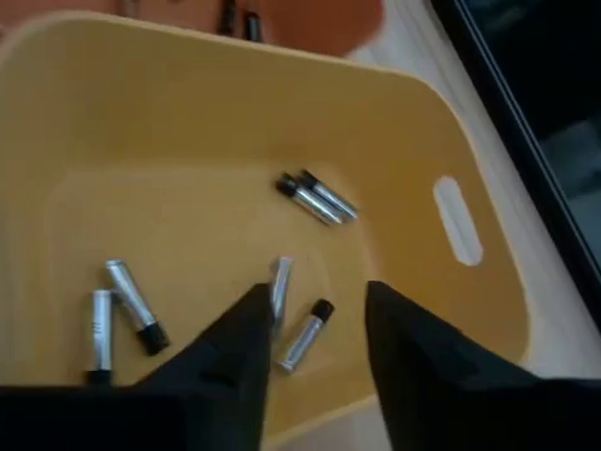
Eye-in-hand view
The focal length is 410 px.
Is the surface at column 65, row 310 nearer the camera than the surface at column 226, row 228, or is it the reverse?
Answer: the surface at column 65, row 310
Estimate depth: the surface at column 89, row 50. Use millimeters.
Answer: 123 mm
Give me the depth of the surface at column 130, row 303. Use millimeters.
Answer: 162 mm
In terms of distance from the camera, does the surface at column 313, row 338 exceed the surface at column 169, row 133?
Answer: yes
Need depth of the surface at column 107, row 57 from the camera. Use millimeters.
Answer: 128 mm
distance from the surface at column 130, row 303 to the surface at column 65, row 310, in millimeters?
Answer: 25 mm
